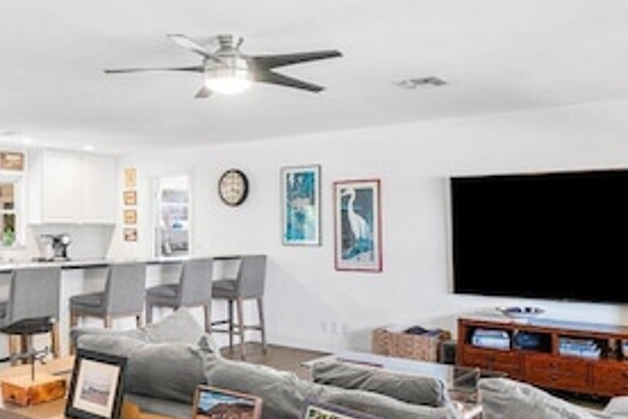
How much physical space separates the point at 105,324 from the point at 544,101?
3.88m

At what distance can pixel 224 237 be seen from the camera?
7743mm

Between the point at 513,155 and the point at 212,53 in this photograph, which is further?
the point at 513,155

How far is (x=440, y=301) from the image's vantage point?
624 cm

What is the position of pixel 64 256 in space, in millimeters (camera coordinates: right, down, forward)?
(-2946, 551, 7553)

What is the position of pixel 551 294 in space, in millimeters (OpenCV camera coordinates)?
(1905, 703, 5637)

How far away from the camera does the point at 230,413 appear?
2090 millimetres

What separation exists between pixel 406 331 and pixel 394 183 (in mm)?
1411

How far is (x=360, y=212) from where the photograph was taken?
22.1 feet

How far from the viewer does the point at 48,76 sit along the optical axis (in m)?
4.15

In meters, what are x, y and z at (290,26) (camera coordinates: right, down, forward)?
(-0.13, -0.88, 3.25)

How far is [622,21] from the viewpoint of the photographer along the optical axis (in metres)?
3.38

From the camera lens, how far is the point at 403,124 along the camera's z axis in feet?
21.2

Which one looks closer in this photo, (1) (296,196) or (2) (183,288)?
(2) (183,288)

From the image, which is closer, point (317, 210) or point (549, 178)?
point (549, 178)

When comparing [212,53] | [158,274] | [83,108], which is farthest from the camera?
[158,274]

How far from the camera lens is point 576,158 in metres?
5.63

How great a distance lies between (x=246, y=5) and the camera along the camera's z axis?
2.94 m

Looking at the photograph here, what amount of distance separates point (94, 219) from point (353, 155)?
374cm

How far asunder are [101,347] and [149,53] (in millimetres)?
1673

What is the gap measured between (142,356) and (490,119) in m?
4.25

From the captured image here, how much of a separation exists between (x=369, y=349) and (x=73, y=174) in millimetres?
4377

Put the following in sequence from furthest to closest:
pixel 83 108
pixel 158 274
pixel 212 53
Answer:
pixel 158 274 > pixel 83 108 > pixel 212 53
